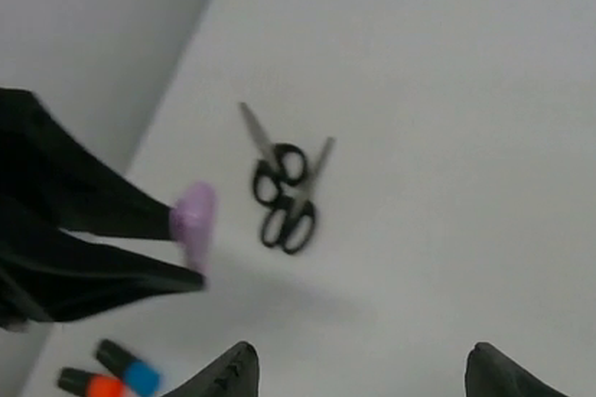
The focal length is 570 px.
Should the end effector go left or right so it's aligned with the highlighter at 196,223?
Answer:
Left
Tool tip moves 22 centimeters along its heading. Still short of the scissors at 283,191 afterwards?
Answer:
Yes
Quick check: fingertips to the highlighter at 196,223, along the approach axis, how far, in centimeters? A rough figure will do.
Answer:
~10 centimeters
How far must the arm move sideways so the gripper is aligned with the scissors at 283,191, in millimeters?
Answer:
75 millimeters left
